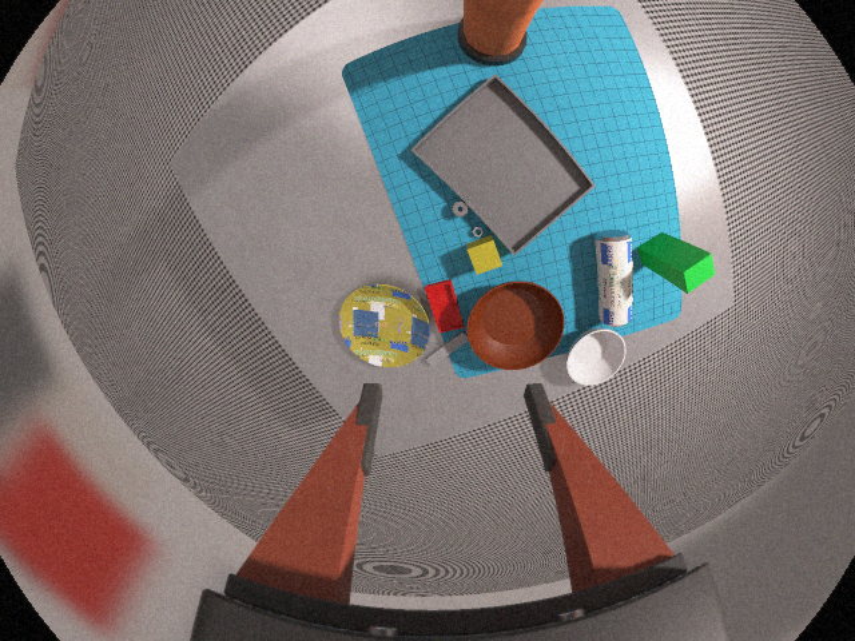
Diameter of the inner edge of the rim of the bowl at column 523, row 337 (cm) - 14 cm
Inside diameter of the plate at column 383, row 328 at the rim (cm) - 14 cm
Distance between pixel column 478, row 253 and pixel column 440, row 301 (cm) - 10 cm
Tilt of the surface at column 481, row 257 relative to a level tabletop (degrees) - 0 deg
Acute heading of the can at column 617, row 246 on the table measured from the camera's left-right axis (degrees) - 75 deg
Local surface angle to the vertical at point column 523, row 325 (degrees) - 90 deg
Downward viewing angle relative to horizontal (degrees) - 63 deg
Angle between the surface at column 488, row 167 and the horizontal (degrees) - 0 deg
